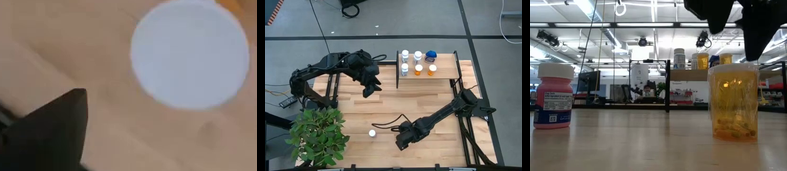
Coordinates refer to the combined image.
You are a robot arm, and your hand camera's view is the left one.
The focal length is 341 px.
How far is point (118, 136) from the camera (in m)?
0.233
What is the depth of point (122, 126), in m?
0.229
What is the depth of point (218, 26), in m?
0.121
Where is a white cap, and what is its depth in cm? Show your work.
Position in the image: (191, 51)
Edges: (130, 60), (246, 35)
Size in pixels = sqrt((246 - 130)^2 + (60 - 35)^2) = 119 px
Actual size ≈ 4.4 cm
Depth = focal length * actual size / size in pixels = 341 * 4.4 / 119 = 12.6 cm
